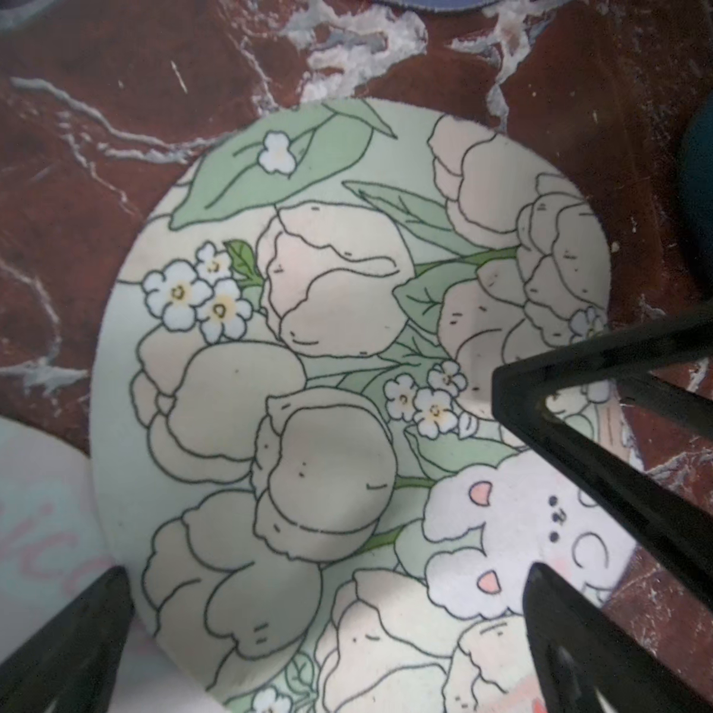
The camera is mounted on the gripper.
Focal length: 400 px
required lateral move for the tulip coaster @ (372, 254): right
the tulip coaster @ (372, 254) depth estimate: 5 inches
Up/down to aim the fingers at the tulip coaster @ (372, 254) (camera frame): up
